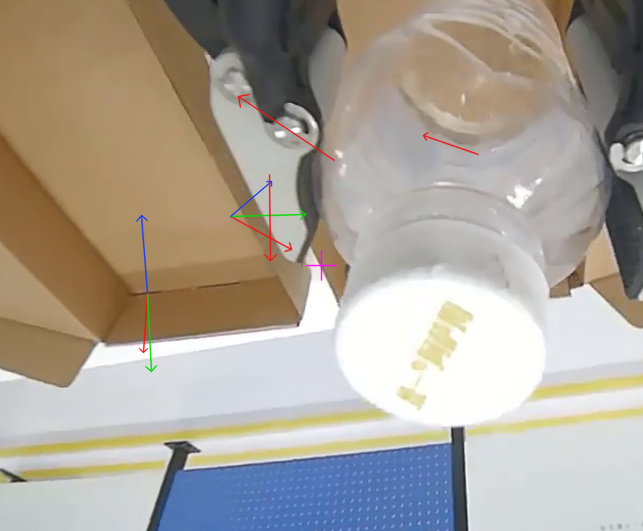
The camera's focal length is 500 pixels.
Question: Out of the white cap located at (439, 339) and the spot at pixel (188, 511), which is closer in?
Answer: The white cap located at (439, 339)

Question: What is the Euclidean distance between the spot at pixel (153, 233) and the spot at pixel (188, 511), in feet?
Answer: 8.5 feet

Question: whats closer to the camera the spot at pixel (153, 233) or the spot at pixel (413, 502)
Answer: The spot at pixel (153, 233)

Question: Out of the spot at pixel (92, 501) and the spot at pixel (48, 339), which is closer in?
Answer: The spot at pixel (48, 339)

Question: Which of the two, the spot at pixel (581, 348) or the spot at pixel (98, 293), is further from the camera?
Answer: The spot at pixel (581, 348)

